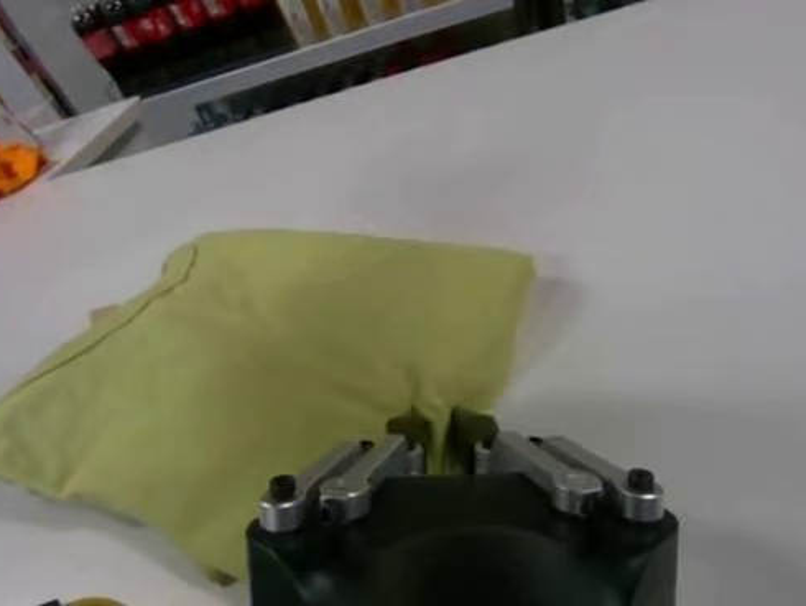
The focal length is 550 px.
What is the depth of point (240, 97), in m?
1.328
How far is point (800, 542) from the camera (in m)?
0.169
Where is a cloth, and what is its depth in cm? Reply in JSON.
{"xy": [298, 333], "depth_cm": 29.5}
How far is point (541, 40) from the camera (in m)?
0.515
